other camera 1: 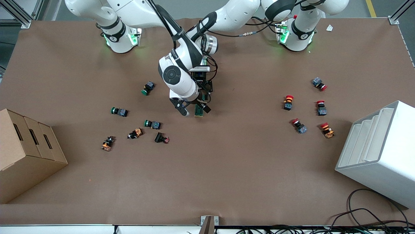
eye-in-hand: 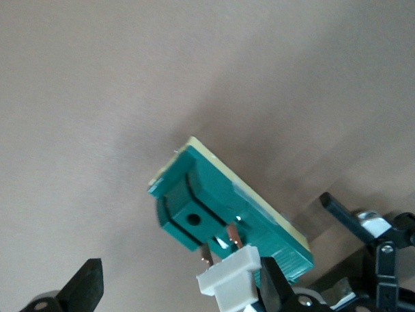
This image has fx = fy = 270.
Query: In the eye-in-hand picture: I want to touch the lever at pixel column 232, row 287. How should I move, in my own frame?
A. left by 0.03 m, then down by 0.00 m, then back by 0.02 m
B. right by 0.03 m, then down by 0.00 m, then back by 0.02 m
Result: B
